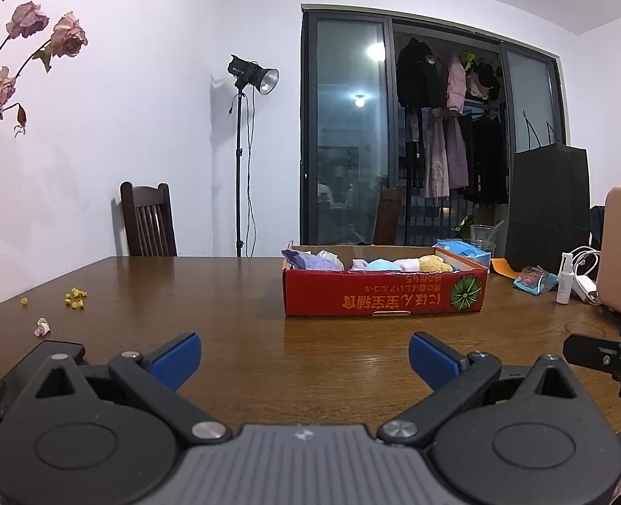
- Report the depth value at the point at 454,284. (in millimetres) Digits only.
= 460
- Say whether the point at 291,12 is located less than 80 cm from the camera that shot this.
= No.
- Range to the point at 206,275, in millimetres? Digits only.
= 692
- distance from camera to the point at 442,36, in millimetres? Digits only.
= 2112
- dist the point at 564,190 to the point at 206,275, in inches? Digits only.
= 32.5
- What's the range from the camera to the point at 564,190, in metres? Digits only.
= 0.556
